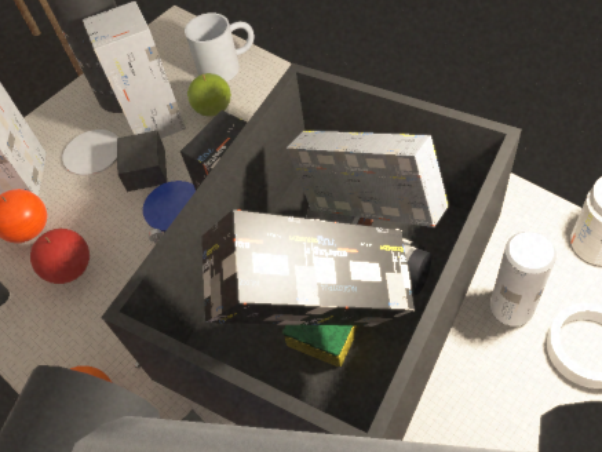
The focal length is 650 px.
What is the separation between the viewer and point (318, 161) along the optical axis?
0.724 m

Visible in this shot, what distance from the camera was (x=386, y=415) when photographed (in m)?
0.565

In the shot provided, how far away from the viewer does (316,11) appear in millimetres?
2270

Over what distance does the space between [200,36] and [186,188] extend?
28.4cm

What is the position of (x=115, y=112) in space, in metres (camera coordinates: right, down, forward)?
(-0.305, -0.187, 1.060)

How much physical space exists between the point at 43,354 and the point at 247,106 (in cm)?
47.7

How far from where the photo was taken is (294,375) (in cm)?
77.1

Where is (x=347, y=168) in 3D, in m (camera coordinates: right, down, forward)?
(0.051, -0.063, 0.705)

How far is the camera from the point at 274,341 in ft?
2.619

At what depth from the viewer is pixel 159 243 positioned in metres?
0.695

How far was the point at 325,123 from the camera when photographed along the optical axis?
2.875 feet

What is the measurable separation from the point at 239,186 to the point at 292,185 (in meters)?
0.155

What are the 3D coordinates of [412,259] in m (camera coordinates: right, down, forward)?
(0.121, 0.036, 0.698)

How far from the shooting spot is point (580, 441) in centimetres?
27.8

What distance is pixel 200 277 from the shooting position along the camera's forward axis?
784 mm
